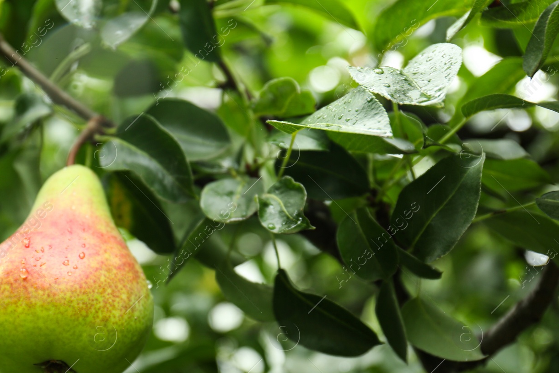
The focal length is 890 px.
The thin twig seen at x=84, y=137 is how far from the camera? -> 44.4 cm
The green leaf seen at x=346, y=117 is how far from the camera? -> 34.4 cm
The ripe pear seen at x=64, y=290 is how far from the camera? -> 35.6 cm
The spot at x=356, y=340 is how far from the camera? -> 40.2 cm
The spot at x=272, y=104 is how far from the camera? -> 42.0 cm
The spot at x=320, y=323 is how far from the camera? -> 40.8 cm
